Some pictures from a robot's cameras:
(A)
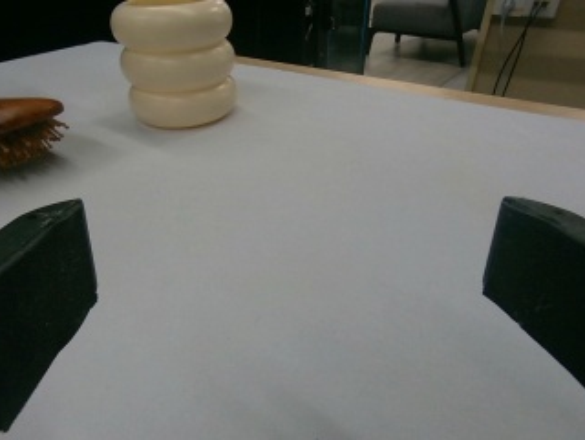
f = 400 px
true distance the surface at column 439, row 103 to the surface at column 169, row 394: 366 millimeters
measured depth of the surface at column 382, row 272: 201 millimeters
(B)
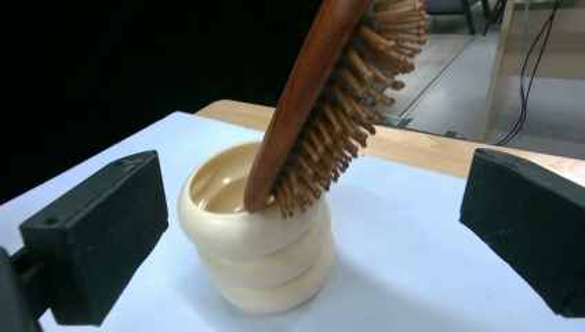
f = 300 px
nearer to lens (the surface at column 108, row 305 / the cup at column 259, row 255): The surface at column 108, row 305
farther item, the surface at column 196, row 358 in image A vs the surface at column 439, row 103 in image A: The surface at column 439, row 103 in image A
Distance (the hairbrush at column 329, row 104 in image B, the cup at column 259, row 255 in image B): 109 millimeters
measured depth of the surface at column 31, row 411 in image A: 137 millimeters
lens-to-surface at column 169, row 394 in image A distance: 144 millimeters
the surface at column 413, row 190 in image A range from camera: 266 millimeters
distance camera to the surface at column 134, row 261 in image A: 207 millimeters
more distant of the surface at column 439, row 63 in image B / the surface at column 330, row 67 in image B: The surface at column 439, row 63 in image B
